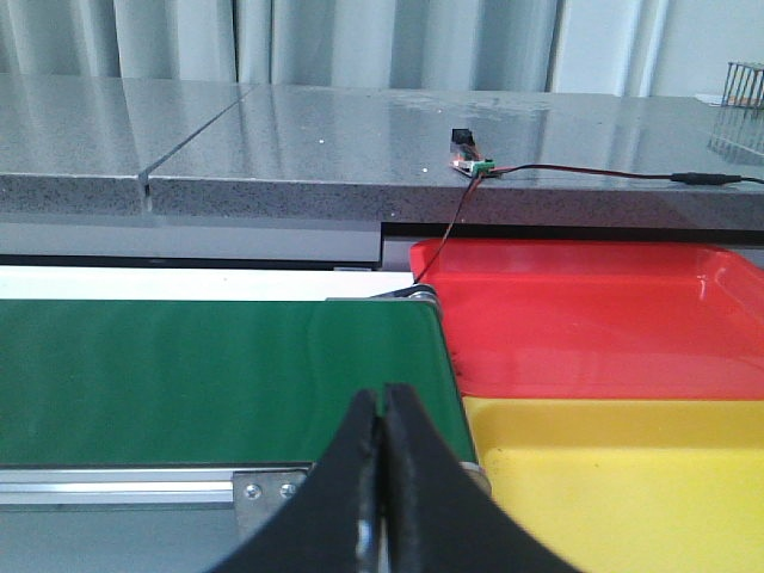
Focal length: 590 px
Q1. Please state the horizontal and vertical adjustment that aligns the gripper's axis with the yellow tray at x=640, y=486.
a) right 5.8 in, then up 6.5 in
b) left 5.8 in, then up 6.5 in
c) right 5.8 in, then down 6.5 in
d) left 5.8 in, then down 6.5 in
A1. c

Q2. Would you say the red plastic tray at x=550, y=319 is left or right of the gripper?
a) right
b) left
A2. a

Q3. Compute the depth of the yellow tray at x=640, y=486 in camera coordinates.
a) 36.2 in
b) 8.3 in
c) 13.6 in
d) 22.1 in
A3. c

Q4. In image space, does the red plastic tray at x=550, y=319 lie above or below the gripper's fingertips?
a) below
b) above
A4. b

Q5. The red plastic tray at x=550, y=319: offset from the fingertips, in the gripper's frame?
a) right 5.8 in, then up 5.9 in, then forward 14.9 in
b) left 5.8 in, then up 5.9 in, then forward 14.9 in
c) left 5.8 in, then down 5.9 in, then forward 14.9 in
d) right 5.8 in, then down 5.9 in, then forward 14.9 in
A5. d

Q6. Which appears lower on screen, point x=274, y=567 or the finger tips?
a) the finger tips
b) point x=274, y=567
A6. b

